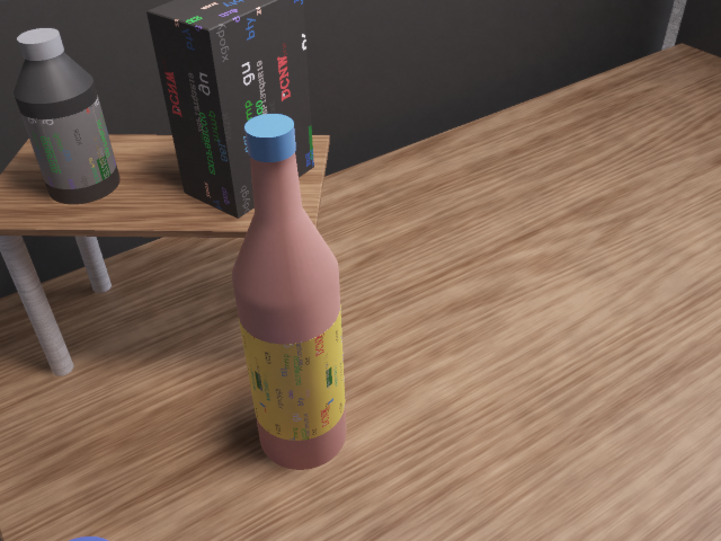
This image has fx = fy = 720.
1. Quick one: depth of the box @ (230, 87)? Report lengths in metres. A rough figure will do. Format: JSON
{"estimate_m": 0.50}
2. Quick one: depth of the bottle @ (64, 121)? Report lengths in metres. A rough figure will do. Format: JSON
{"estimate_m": 0.54}
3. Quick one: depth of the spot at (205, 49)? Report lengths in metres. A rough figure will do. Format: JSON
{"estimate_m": 0.48}
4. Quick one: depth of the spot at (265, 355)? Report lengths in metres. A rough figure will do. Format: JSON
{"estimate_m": 0.52}
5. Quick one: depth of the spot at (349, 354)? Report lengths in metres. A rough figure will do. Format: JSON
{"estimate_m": 0.70}
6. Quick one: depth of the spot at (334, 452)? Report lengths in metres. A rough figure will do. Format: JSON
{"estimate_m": 0.60}
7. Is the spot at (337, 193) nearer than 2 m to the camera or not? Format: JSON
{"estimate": true}
